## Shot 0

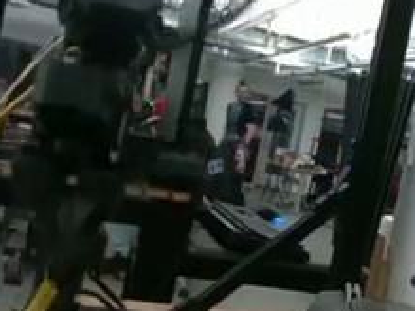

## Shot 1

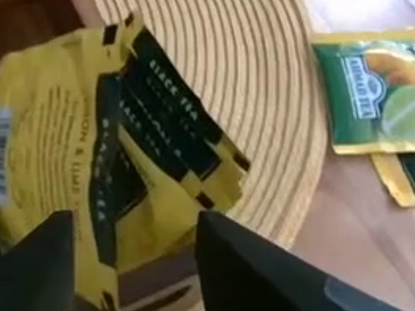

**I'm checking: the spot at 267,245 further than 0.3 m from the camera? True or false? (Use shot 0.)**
true

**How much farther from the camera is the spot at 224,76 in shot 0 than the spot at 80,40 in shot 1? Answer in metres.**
4.63 m

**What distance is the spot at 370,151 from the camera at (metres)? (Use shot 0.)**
0.78 m

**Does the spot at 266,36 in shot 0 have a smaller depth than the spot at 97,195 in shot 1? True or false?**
false

